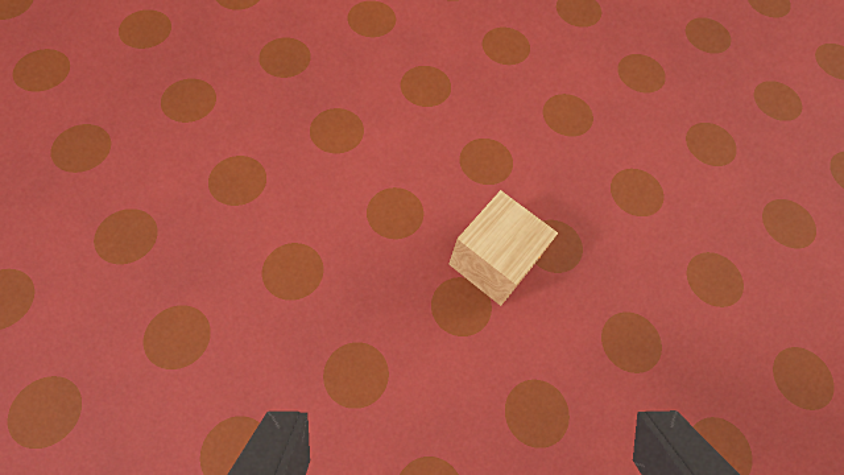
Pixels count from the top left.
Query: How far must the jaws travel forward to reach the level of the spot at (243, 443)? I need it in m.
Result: Roughly 0.084 metres.
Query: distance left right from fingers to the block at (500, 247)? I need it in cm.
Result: Probably 2.1 centimetres to the right.
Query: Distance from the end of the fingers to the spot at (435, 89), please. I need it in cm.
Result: About 19.9 centimetres.
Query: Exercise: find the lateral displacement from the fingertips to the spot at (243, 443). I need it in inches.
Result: Close to 2.9 inches to the left.
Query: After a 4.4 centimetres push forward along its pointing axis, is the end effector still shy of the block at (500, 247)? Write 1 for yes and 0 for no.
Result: 1
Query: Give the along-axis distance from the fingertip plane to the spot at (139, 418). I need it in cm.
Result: Roughly 8.7 centimetres.
